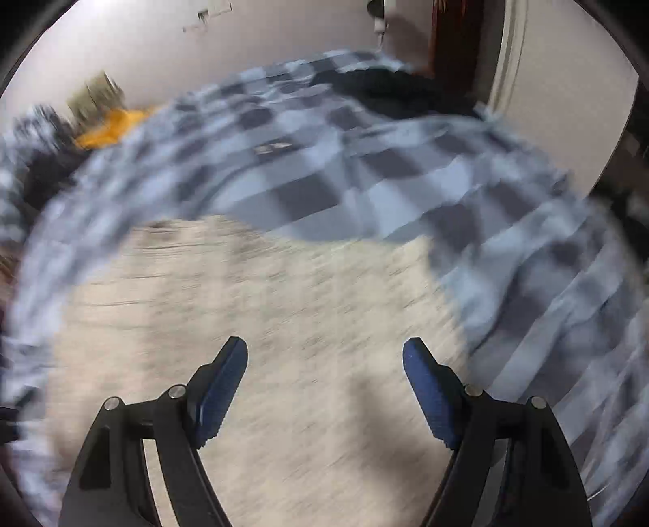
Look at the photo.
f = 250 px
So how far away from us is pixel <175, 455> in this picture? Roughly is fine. Close to 0.04m.
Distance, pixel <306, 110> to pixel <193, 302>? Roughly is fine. I get 0.40m.
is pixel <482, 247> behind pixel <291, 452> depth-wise yes
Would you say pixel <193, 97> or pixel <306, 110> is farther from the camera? Pixel <193, 97> is further.
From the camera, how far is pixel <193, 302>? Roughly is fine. Depth: 0.20m.
